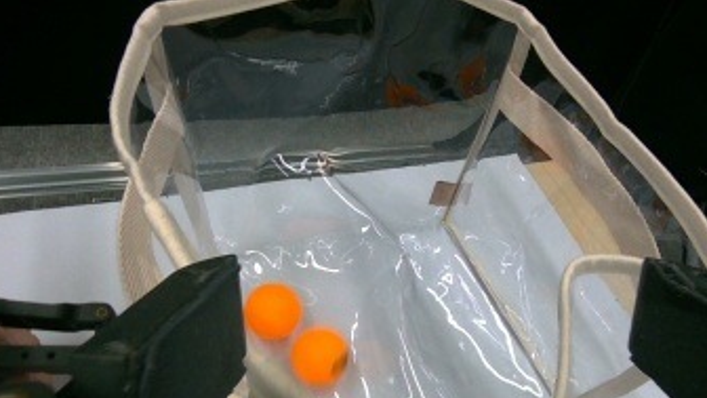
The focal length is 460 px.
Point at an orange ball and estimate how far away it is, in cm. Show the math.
Position in the image: (274, 308)
Opposite edges: (253, 291), (293, 331)
Size in pixels = sqrt((293 - 253)^2 + (331 - 291)^2) = 57 px
True size ≈ 4.1 cm
Distance = focal length * true size / size in pixels = 460 * 4.1 / 57 = 33.1 cm
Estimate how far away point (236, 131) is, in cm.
30.8
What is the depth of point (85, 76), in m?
0.964
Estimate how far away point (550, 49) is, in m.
0.250
